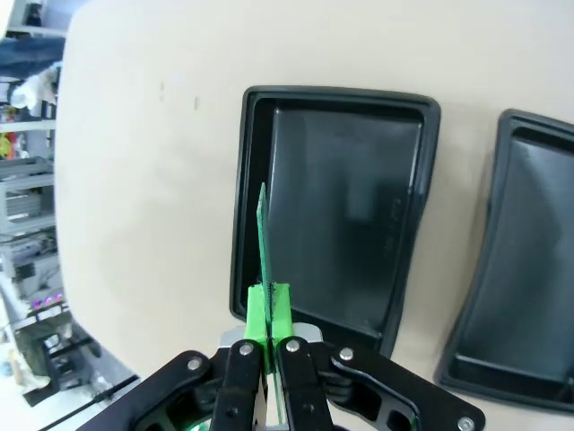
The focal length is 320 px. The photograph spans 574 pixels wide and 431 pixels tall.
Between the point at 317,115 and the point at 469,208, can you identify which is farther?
the point at 317,115

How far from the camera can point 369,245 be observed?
0.760ft

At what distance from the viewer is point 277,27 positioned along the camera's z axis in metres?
0.236

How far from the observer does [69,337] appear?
2.312 metres

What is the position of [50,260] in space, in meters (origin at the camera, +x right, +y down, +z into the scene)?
(-1.600, 0.253, 1.780)

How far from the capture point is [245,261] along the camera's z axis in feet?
0.853

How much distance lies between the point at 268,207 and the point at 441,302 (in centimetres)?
15.5

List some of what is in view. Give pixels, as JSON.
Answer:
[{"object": "BCB", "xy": [262, 235]}]

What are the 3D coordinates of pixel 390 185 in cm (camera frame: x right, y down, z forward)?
(7.1, -2.6, 21.6)

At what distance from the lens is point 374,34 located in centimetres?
20.2

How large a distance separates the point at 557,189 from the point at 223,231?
27.4 cm

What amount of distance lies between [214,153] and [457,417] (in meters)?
0.272

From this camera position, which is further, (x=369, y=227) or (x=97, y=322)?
(x=97, y=322)

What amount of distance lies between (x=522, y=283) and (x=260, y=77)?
0.256 m

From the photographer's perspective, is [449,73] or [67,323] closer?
[449,73]

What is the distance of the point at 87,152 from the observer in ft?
1.318

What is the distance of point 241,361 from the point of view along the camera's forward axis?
94 millimetres

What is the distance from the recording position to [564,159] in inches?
6.05
